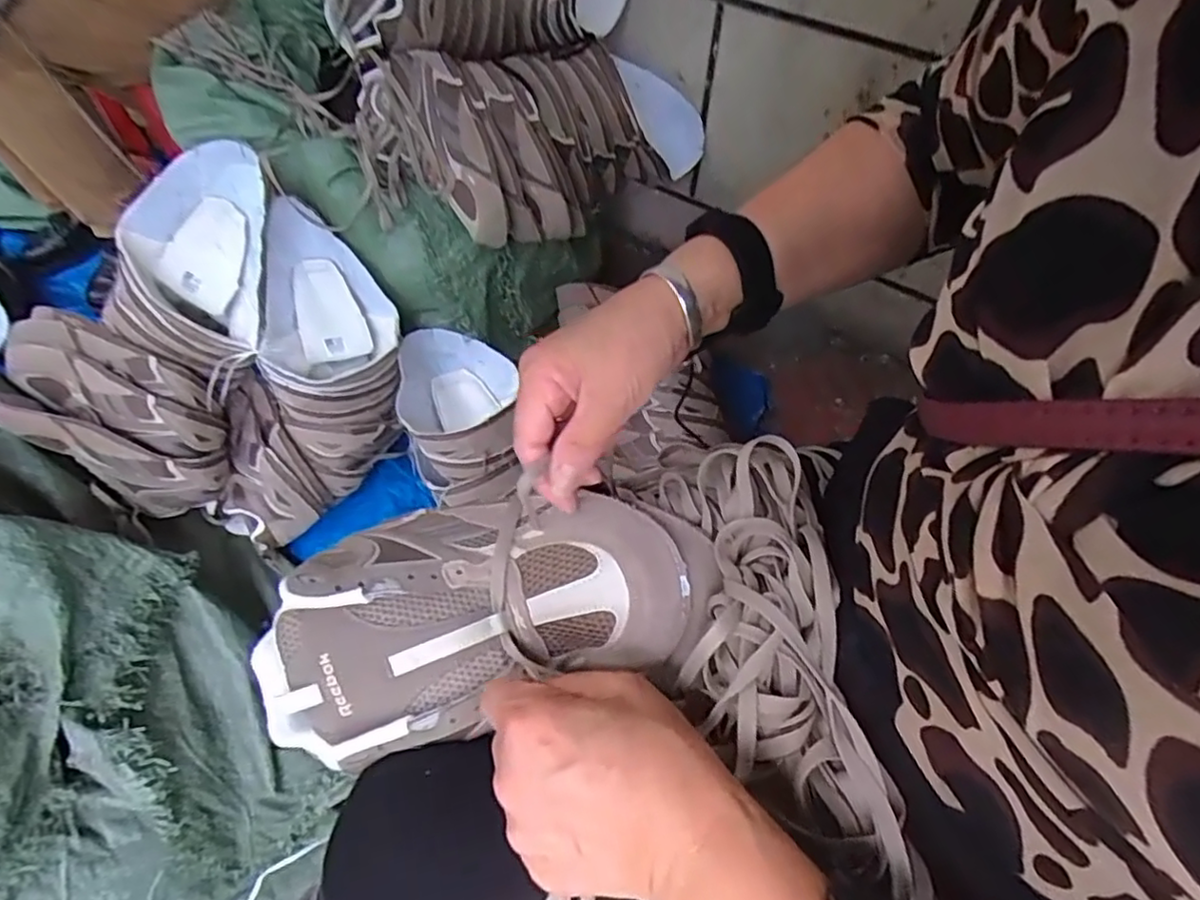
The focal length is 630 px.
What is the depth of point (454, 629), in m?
0.30
